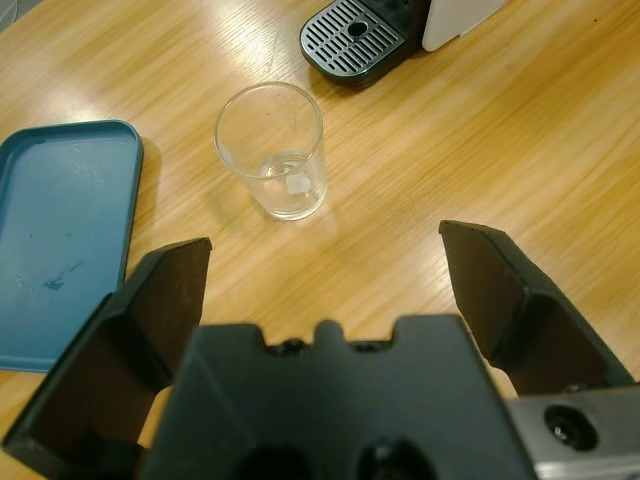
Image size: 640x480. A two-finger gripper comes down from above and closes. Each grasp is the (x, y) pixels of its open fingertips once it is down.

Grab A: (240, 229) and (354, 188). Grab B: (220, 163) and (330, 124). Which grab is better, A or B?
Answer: B

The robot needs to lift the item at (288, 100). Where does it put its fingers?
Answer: [[220, 175], [332, 126]]

